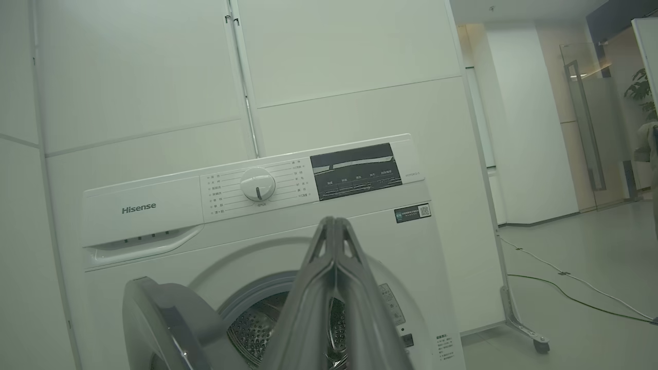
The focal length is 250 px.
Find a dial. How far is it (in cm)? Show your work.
Position in the image: (257, 183)
Opposite edges: (245, 172), (270, 197)
Size in pixels = √((270 − 245)² + (197 − 172)²) = 35 px
True size ≈ 5.2 cm
Depth = focal length × true size ÷ size in pixels = 250 × 5.2 ÷ 35 = 37.1 cm
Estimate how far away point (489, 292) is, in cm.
101.5
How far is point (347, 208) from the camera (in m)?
0.375
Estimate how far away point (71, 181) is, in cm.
78.5
